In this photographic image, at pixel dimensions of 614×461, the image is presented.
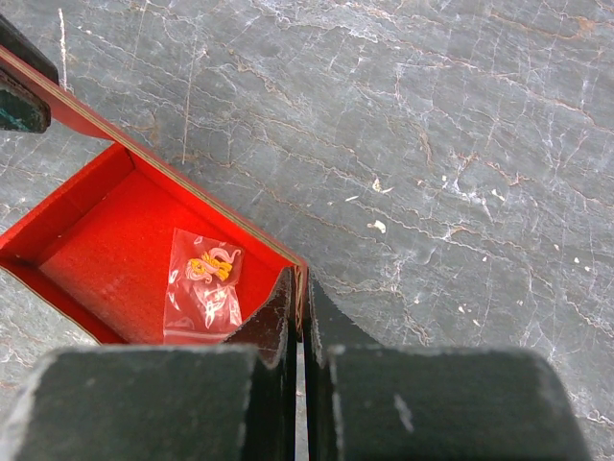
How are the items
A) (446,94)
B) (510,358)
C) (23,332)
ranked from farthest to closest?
(446,94) → (23,332) → (510,358)

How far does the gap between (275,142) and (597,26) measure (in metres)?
0.244

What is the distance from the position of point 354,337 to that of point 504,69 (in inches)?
9.71

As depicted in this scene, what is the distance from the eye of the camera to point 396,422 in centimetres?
3.4

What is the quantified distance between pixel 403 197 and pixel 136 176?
0.509 ft

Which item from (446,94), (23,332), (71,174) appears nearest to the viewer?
(23,332)

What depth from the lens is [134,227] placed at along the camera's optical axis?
0.203 metres

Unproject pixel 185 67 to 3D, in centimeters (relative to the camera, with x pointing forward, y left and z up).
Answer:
(24.1, 7.8, 10.6)

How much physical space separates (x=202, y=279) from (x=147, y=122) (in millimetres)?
109

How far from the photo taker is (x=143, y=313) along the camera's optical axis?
190 mm

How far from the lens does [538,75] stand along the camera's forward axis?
0.821ft

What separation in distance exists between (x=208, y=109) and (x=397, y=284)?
15.6cm

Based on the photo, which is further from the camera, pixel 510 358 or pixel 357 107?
pixel 357 107

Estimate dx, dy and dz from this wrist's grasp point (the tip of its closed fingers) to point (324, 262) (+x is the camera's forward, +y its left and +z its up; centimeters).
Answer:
(6.3, -1.3, 0.0)

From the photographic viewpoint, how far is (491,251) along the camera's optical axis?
0.713 ft

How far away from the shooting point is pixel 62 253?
0.197 metres

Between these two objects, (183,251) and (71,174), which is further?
(71,174)

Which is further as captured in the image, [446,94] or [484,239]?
[446,94]

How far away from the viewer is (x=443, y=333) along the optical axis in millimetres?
204

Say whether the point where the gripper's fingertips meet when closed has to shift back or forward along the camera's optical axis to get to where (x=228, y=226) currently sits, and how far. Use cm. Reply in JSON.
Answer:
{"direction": "forward", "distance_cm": 4.6}

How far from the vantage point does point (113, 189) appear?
208 mm

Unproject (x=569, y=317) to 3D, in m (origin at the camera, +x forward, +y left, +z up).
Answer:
(0.209, -0.149, -0.049)

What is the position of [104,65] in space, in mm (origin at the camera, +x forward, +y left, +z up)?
(239, 130, 107)

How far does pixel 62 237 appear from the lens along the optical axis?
0.652 ft

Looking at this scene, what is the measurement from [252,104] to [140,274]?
12.2cm

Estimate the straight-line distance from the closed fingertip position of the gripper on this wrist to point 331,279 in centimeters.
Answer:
6.3

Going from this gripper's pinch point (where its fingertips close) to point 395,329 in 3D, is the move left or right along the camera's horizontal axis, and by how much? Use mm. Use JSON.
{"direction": "right", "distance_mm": 51}
